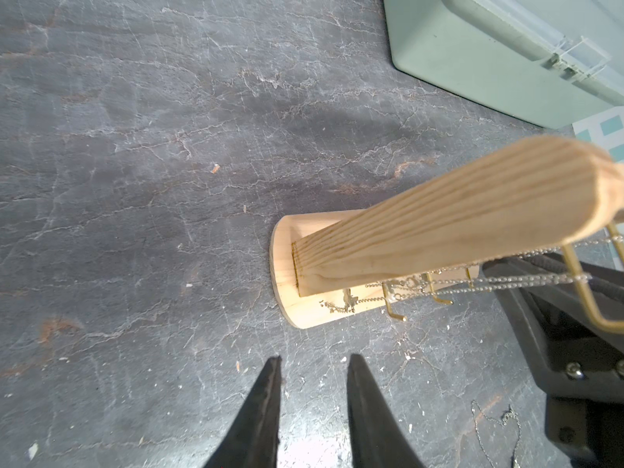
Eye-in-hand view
| depth at pixel (170, 369) | 17.5 cm |
| estimated depth of pixel (456, 44) | 29.4 cm |
| pixel (408, 256) camera distance | 10.2 cm |
